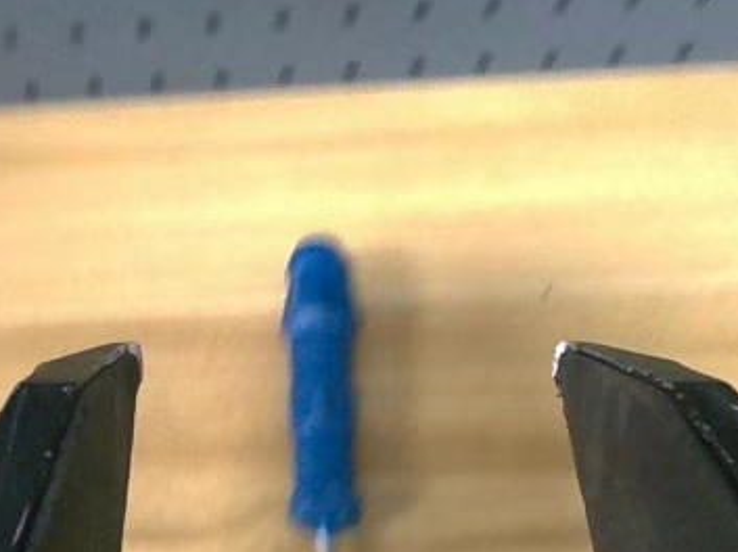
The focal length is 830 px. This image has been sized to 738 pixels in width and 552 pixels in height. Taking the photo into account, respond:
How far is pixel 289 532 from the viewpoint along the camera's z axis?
0.694ft

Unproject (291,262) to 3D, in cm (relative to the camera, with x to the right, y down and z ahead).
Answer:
(-2.3, -0.4, 24.5)

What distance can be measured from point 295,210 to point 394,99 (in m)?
0.064

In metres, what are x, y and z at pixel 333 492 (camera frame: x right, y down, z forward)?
(-0.009, 0.054, 0.205)

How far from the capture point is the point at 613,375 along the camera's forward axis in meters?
0.096

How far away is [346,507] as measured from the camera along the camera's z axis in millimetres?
205

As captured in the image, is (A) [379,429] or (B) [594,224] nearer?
(A) [379,429]

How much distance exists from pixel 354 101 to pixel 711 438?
24.9 cm

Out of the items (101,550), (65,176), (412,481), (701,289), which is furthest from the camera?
(65,176)

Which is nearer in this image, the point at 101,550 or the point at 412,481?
the point at 101,550

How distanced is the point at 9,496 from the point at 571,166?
0.251 meters

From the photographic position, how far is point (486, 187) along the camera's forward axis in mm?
284

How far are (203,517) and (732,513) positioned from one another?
166 millimetres

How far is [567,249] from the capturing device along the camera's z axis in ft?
0.876

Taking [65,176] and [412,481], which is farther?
[65,176]

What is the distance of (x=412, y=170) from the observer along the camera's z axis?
290mm

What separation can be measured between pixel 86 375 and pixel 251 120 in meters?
0.237

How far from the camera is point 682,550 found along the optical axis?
78 mm

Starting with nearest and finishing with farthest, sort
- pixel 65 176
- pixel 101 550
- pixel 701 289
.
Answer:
1. pixel 101 550
2. pixel 701 289
3. pixel 65 176

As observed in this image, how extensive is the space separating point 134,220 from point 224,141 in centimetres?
4.7

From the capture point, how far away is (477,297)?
0.255 meters

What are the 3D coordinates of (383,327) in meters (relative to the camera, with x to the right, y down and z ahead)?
(0.004, 0.015, 0.249)

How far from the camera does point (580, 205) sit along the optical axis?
0.278 metres
